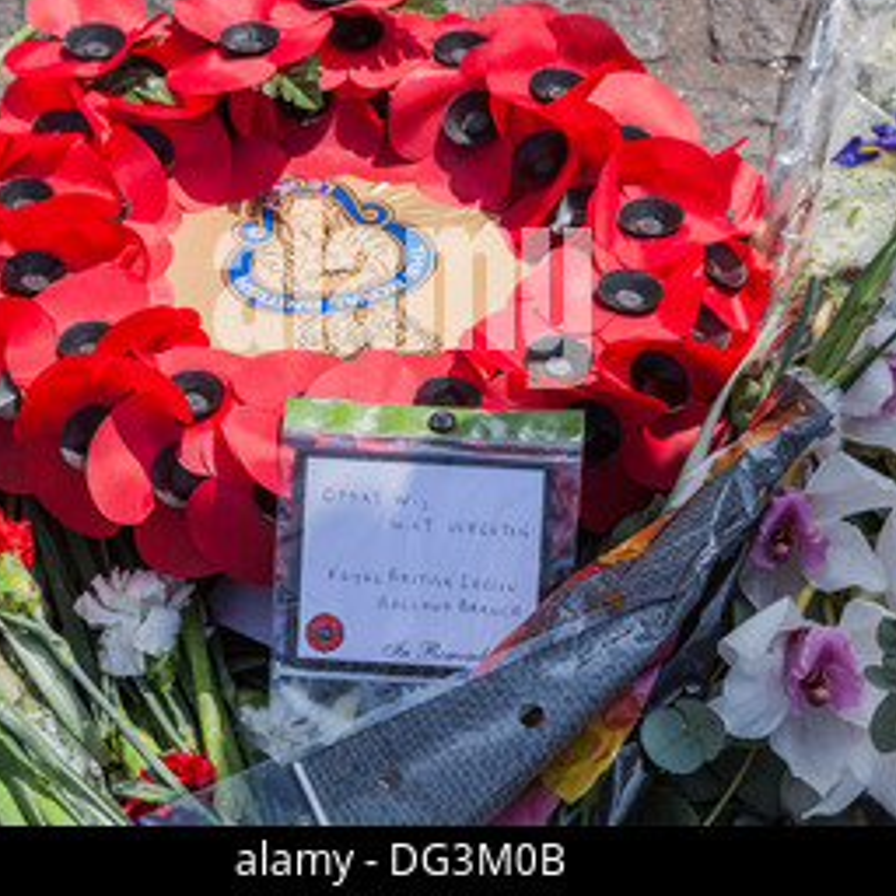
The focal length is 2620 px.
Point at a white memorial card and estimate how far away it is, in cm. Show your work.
Location: (414, 561)
Edge pixels: (295, 596), (547, 516)
Apparent size = √((547 − 295)² + (596 − 516)²) = 264 px
True size ≈ 11.6 cm
Distance from the camera = focal length × true size / apparent size = 2620 × 11.6 / 264 = 115.1 cm
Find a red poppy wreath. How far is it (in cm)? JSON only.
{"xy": [208, 243], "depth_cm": 134.3}
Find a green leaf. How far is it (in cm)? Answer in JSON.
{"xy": [887, 253], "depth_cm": 106.4}
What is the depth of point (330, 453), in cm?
115.1
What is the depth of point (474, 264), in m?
1.326
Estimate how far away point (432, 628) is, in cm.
115.6
